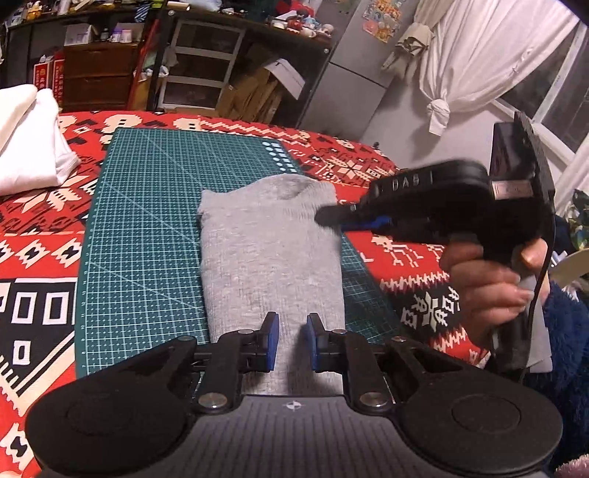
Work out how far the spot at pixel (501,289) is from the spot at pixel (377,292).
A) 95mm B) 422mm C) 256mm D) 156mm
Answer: D)
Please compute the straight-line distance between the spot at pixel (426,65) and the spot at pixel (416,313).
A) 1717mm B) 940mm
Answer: A)
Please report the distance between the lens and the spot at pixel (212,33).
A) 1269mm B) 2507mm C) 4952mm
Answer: A)
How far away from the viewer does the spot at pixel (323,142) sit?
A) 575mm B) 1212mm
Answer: A)
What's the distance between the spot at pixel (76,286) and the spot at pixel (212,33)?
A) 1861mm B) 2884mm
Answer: A)
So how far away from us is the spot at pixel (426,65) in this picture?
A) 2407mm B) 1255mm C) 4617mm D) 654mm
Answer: B)
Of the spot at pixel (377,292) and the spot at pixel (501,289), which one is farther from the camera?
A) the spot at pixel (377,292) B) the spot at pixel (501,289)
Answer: A)
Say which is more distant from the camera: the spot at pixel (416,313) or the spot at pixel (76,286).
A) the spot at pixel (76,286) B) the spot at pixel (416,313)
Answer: B)
